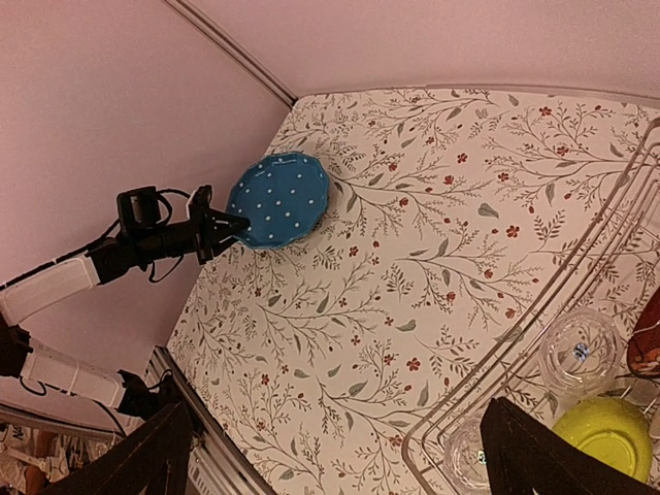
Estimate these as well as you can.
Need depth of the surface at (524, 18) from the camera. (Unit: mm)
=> approx. 347 mm
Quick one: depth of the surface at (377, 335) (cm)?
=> approx. 45 cm
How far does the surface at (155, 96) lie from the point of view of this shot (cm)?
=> approx. 66 cm
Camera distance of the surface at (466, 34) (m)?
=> approx. 0.43 m
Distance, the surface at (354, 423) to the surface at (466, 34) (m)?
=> approx. 0.57 m
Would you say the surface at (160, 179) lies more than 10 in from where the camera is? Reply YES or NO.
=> YES
